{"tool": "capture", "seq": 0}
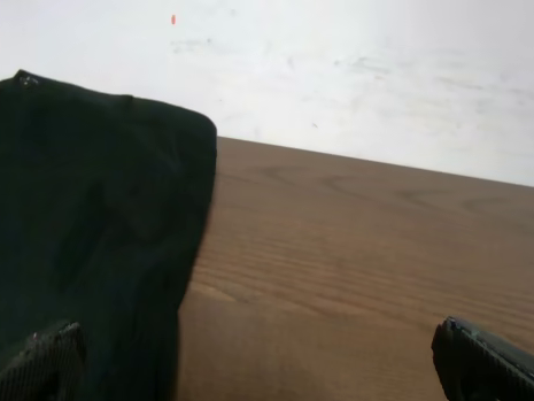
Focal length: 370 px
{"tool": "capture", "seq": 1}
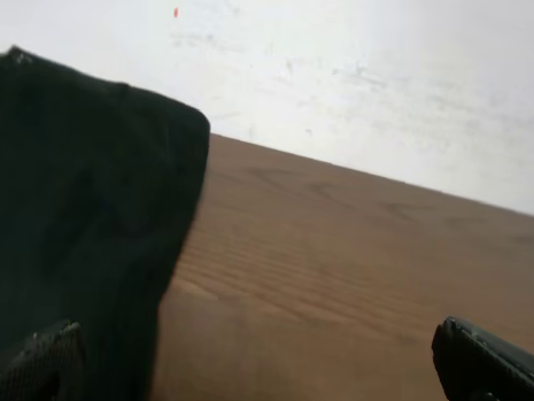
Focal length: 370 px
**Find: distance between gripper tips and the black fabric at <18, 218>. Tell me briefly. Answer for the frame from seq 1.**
About 23.2 cm from the black fabric at <18, 218>.

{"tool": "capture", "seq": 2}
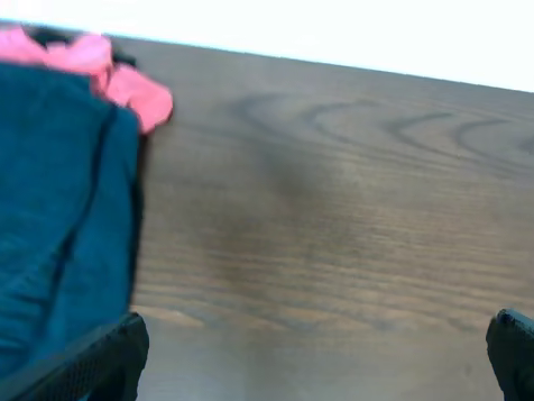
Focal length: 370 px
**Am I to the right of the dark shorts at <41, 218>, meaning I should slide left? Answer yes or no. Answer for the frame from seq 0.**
yes

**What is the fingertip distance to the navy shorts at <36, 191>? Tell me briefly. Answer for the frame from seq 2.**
roughly 33.0 cm

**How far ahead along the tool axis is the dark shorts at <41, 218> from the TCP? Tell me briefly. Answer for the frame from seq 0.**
Approx. 16.9 cm.

